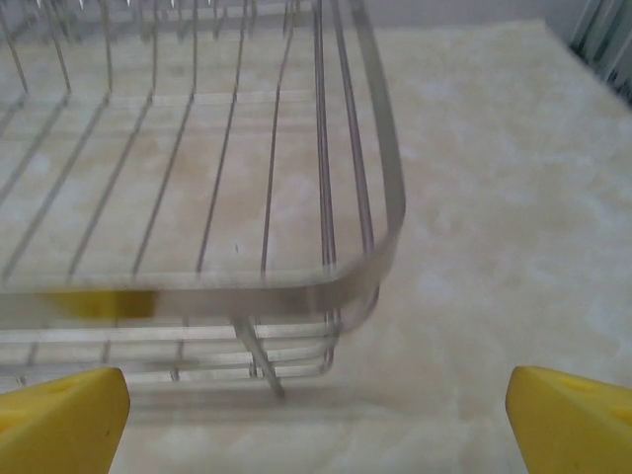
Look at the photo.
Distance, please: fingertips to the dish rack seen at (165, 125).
Close to 26.6 cm.

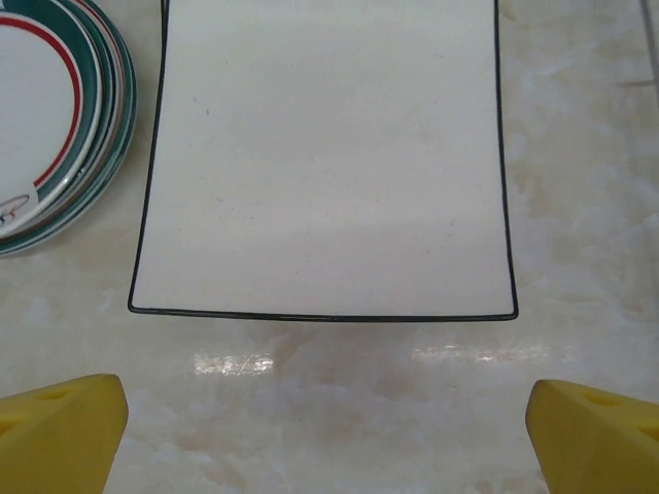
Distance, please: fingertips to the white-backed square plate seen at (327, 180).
Close to 17.1 cm.

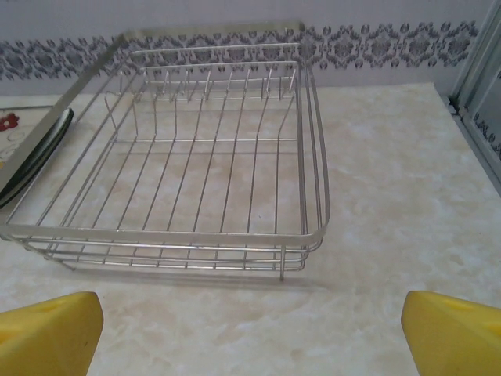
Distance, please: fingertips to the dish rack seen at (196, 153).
Close to 39.1 cm.

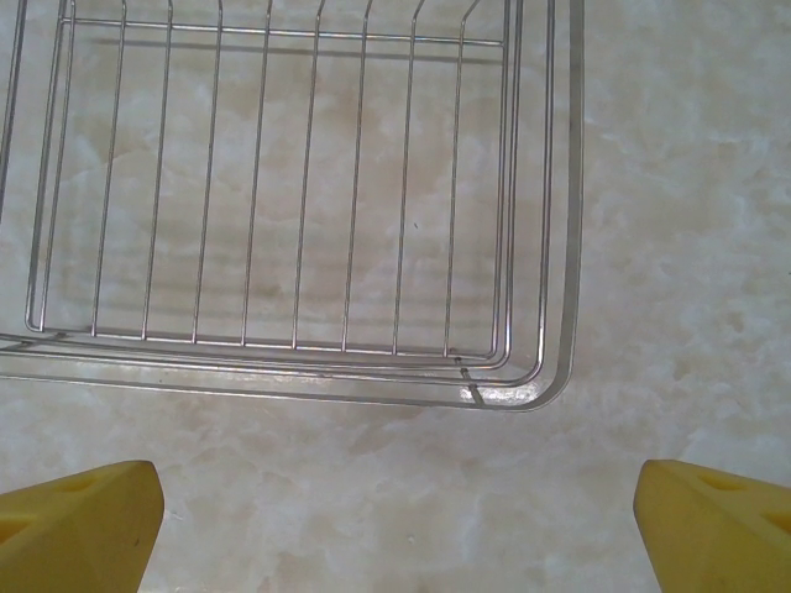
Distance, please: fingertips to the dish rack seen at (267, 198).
Close to 26.2 cm.

